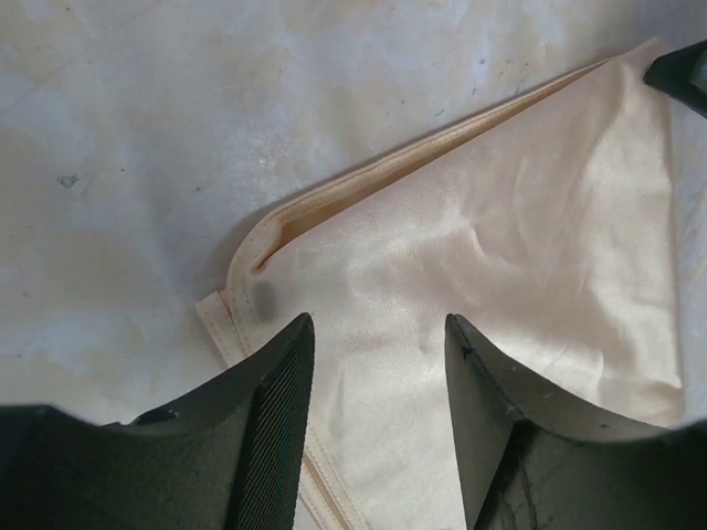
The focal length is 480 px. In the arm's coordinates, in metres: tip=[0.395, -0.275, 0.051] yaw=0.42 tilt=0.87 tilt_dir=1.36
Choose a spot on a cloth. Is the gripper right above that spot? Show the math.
Cloth: pixel (500, 226)
Spot straight below the gripper: (328, 302)
Gap right in the picture ≈ 0.089 m
Gap up in the picture ≈ 0.022 m
Picture right, in the arm's axes = (cos(yaw), sin(yaw)) = (cos(0.42), sin(0.42)) = (0.913, 0.408)
Picture up, in the arm's axes = (-sin(yaw), cos(yaw)) = (-0.408, 0.913)
Move = gap right × picture right + gap up × picture up = 0.089 × (0.913, 0.408) + 0.022 × (-0.408, 0.913) = (0.072, 0.056) m
Goal = tip + move = (0.395, -0.275) + (0.072, 0.056) = (0.467, -0.219) m
Length of the move = √(0.072² + 0.056²) = 0.091 m
Lined up (within 0.02 m)? 0.091 ≥ 0.02, so no
